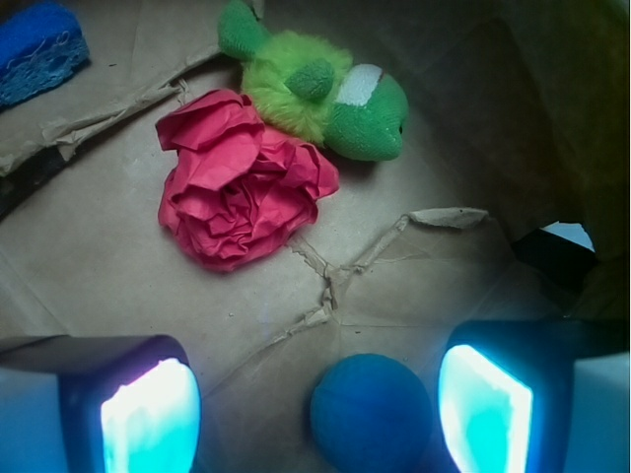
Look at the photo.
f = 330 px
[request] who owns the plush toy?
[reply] I can't tell who owns it from a photo.
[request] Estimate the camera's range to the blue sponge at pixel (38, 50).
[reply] It's about 10.4 centimeters away.
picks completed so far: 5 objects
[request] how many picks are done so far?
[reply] 5 objects
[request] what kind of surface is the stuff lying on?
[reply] It's a brownish, creased surface with torn edges that looks like cardboard or heavy paper.
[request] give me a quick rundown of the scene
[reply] A green plush toy lies against a crumpled piece of pinkish-red paper on a torn brown surface. There's a blue sponge in the top left corner and a blue ball near the bottom, between two brightly lit gripper fingers.
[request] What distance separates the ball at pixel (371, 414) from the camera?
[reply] It's roughly 9.8 centimeters from the lens.
